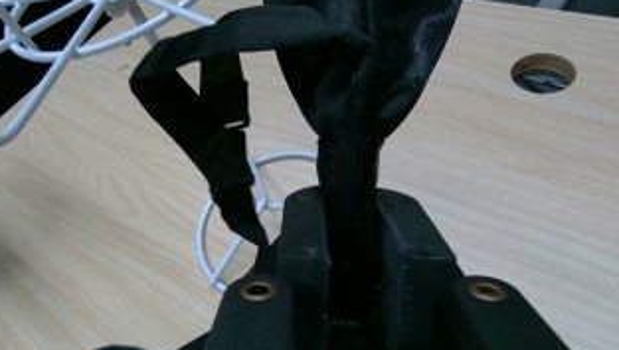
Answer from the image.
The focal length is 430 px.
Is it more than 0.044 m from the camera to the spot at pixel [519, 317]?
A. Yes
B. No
A
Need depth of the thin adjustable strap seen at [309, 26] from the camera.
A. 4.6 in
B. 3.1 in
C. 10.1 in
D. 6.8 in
B
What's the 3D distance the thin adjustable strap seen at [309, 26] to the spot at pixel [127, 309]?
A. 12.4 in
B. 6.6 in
A
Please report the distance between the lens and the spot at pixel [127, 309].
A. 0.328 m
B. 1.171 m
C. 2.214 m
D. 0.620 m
A
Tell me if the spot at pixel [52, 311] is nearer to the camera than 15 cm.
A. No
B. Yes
A
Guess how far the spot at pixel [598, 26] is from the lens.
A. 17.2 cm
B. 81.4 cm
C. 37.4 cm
C
